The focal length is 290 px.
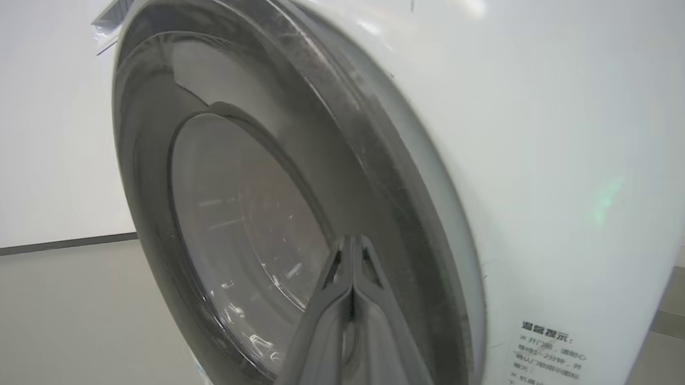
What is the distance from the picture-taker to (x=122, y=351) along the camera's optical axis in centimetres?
81.2

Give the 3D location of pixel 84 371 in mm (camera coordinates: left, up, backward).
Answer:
(708, -492, -744)

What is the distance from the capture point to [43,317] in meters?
0.970

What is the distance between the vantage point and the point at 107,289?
112.3cm

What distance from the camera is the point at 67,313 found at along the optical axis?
38.83 inches

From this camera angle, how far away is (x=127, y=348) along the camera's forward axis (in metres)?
0.820

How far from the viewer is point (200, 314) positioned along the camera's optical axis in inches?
13.85

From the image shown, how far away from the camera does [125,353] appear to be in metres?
0.803

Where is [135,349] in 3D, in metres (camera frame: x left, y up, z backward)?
(0.610, -0.463, -0.818)

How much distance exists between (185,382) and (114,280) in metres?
0.759

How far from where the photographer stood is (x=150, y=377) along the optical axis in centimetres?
71.9

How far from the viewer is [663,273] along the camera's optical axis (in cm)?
9.2

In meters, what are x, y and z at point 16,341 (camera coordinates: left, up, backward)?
(1.056, -0.482, -0.854)
